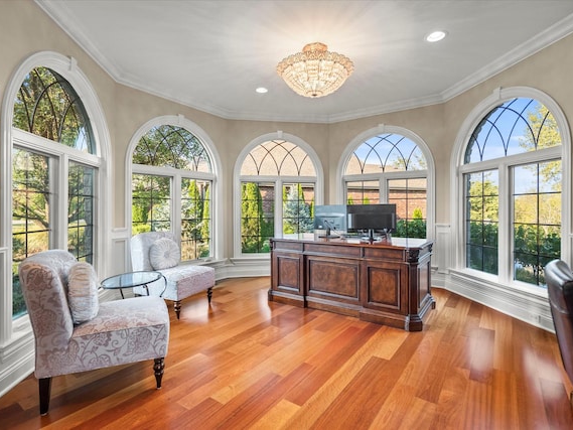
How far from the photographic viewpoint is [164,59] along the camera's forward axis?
3.54 m

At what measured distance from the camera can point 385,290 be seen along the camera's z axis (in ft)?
10.8

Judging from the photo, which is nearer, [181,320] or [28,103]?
[28,103]

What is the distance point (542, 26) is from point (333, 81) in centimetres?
203

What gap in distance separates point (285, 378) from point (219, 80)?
3633mm

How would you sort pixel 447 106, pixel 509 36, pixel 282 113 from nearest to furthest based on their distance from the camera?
pixel 509 36 → pixel 447 106 → pixel 282 113

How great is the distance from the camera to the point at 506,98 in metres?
3.54

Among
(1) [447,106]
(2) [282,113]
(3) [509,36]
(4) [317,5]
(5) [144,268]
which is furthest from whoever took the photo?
(2) [282,113]

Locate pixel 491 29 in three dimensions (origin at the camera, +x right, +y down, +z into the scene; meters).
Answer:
(1.99, -1.79, 2.89)

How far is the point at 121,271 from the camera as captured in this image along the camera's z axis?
12.8 ft

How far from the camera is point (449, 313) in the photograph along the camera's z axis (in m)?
3.55

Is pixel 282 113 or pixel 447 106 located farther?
pixel 282 113

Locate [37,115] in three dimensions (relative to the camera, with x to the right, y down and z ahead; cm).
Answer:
(-217, -87, 270)

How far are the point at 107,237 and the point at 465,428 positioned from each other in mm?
3840

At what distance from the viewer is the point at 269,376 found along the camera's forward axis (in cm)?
230

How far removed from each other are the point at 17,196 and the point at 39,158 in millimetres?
431

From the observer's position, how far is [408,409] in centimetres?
190

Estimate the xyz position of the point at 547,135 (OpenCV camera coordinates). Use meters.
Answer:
(2.80, -0.85, 3.19)

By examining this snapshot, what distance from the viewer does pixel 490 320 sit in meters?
3.32

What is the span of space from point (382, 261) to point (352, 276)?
1.35 ft

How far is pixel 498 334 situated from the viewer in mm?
2954

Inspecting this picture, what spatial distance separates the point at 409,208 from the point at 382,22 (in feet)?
10.0
